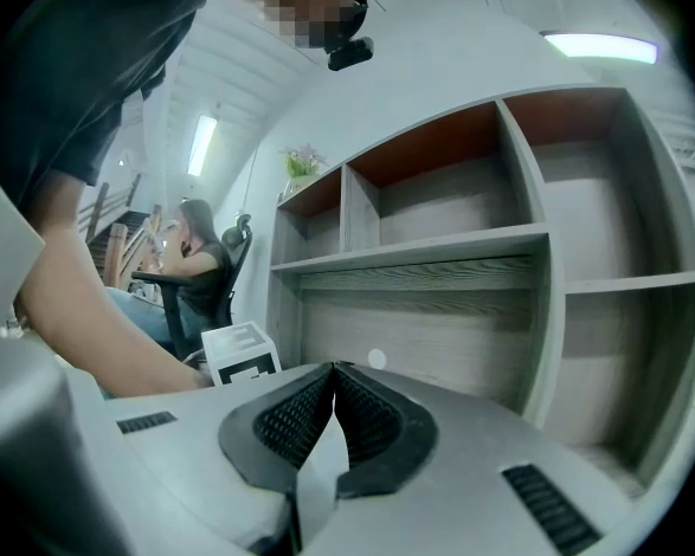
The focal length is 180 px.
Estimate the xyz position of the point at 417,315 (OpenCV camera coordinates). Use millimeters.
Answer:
(153, 82, 377)

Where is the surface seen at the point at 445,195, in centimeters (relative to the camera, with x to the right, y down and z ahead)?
(20.3, -16.6, 32.2)

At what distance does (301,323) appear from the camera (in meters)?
0.640

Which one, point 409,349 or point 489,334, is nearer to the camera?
point 489,334

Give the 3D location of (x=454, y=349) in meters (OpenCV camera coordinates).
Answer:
(0.214, 0.144, 0.321)

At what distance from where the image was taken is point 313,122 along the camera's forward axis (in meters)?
0.680

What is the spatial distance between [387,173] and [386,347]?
420 millimetres

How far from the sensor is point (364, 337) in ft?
1.516

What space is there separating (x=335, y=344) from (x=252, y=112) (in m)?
2.640

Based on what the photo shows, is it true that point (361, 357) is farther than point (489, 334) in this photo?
Yes

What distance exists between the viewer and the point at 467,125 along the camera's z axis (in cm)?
23.2

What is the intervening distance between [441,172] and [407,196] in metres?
0.092

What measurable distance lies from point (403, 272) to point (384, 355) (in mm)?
206

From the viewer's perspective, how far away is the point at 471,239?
220 millimetres

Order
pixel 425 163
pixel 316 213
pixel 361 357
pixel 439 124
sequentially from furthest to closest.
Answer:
pixel 316 213 → pixel 361 357 → pixel 425 163 → pixel 439 124

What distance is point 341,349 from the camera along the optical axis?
1.664ft

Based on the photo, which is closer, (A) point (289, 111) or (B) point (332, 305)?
(B) point (332, 305)

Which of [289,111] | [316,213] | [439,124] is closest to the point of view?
[439,124]

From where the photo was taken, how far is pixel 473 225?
29.0 cm

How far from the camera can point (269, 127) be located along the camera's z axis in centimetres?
110.0

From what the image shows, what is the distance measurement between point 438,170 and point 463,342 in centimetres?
36.0

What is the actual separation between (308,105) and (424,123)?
91.0cm

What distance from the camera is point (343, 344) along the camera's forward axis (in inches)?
19.83
